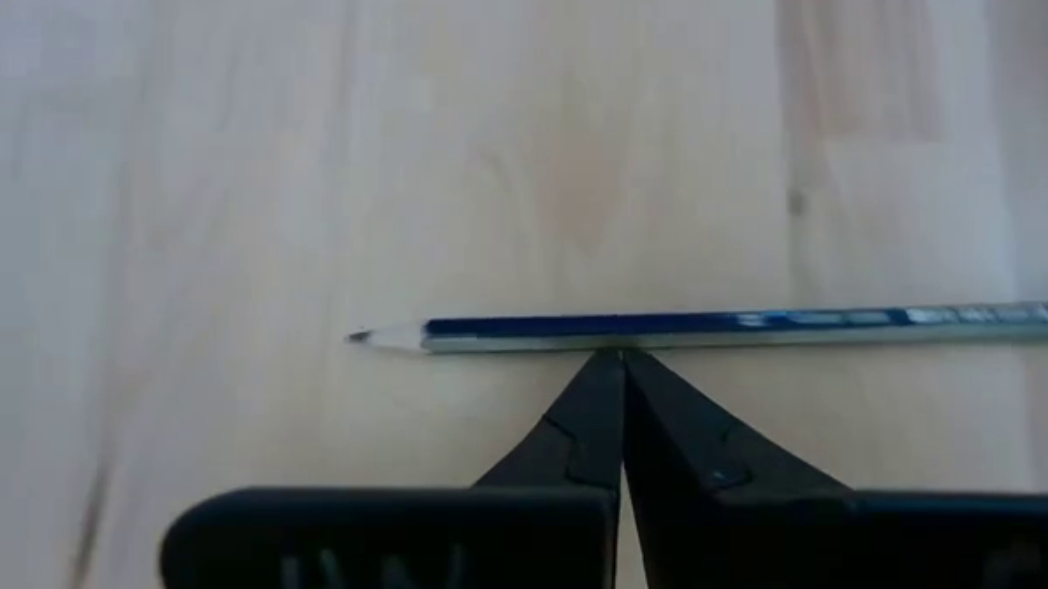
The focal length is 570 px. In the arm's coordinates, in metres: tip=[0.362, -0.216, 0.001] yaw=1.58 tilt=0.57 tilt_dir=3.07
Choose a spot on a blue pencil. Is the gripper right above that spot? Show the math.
Blue pencil: pixel (1031, 320)
Spot straight below the gripper: (616, 385)
Offset right in the image ≈ 0.085 m
Offset up in the image ≈ 0.012 m
Image right, in the arm's axes = (cos(yaw), sin(yaw)) = (cos(1.58), sin(1.58)) = (-0.009, 1.000)
Image up, in the arm's axes = (-sin(yaw), cos(yaw)) = (-1.000, -0.009)
Move = offset right * image right + offset up * image up = 0.085 * (-0.009, 1.000) + 0.012 * (-1.000, -0.009) = (-0.013, 0.085) m
New position = tip + move = (0.362, -0.216) + (-0.013, 0.085) = (0.349, -0.131) m
Length of the move = sqrt((-0.013)^2 + 0.085^2) = 0.086 m
Lined up (within 0.02 m)? 0.086 >= 0.02, so no
